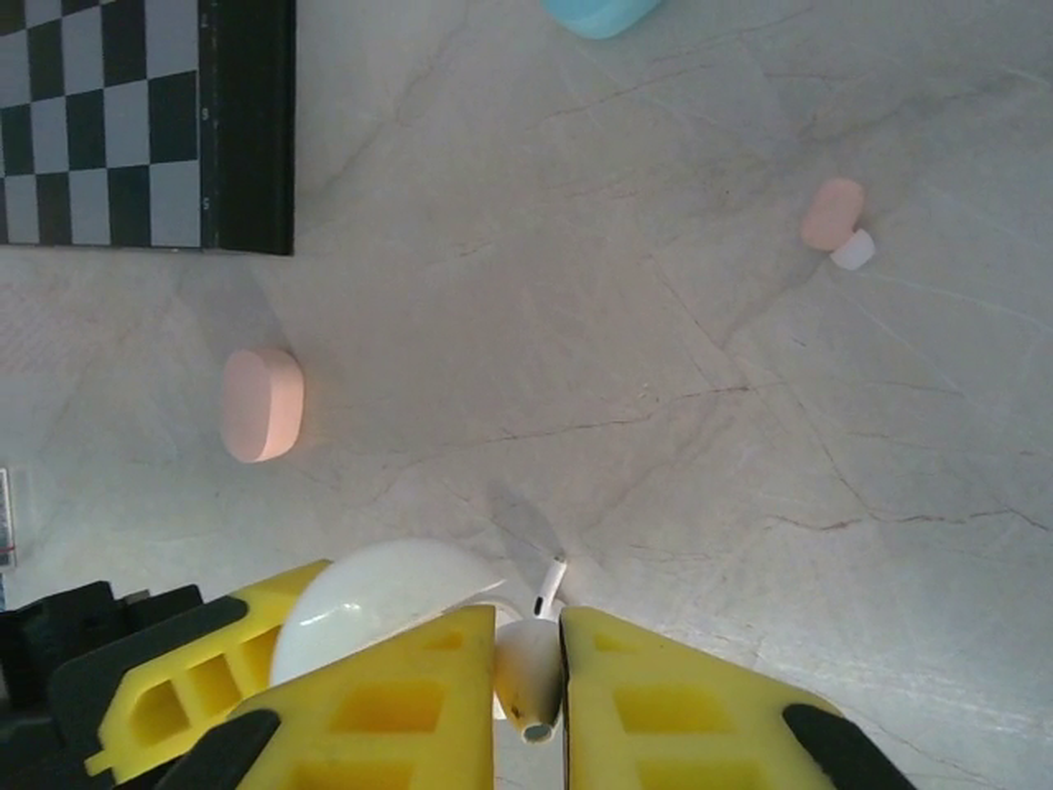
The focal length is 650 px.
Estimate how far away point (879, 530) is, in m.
0.20
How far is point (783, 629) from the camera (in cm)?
22.3
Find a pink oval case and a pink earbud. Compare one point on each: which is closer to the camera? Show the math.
Pink oval case: at (262, 404), depth ≈ 31.8 cm
Pink earbud: at (833, 213), depth ≈ 19.3 cm
Depths: 19.3 < 31.8
Closer: pink earbud
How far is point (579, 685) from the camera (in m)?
0.07
